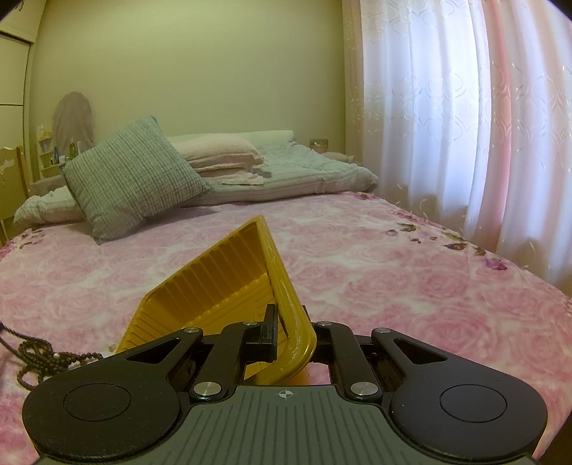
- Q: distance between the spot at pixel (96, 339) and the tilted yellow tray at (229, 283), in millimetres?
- They're about 221 mm apart.
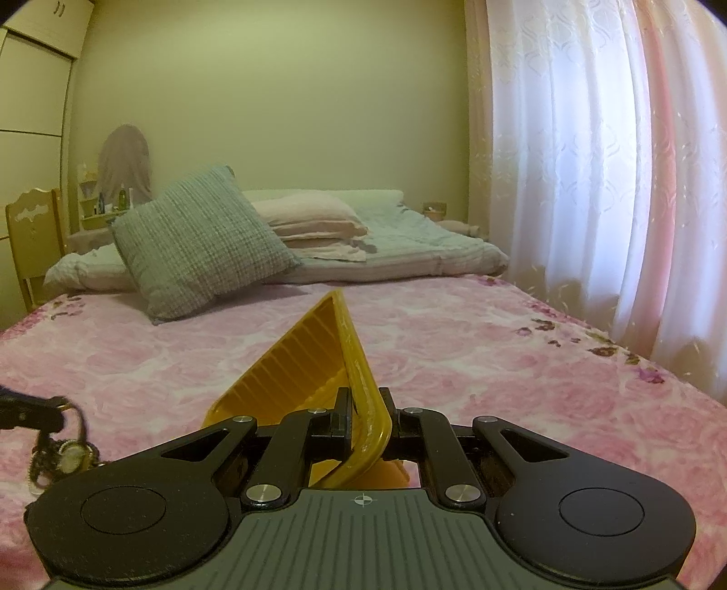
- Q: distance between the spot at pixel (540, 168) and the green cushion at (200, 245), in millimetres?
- They're about 1572 mm apart.
